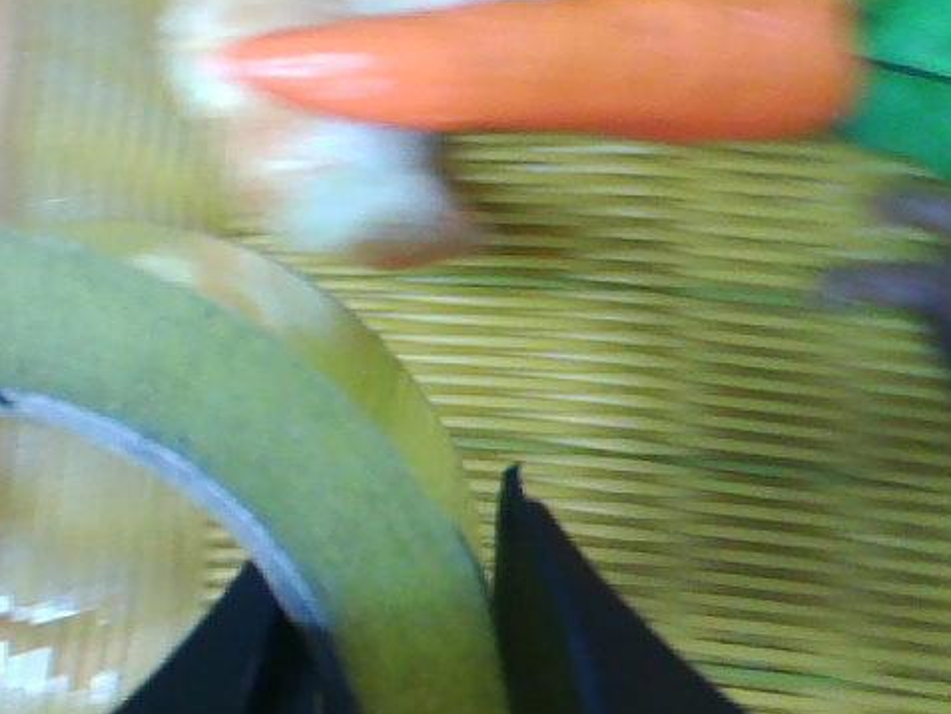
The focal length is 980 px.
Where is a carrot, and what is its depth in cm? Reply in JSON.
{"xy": [738, 50], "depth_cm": 21.2}
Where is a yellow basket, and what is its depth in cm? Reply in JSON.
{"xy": [764, 459], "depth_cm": 25.3}
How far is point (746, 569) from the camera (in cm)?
25.0
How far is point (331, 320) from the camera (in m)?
0.109
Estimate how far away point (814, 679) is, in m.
0.244
